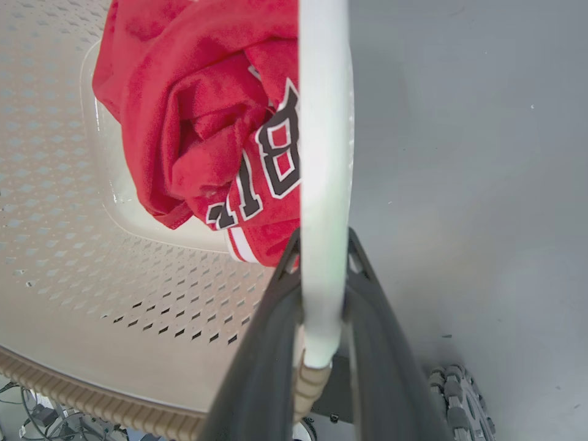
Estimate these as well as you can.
- farther of the point at [229, 296] and the point at [78, 124]: the point at [78, 124]
- the point at [119, 214] camera depth: 12.6 inches
- farther from camera (the point at [258, 249] vs the point at [212, 282]): the point at [212, 282]
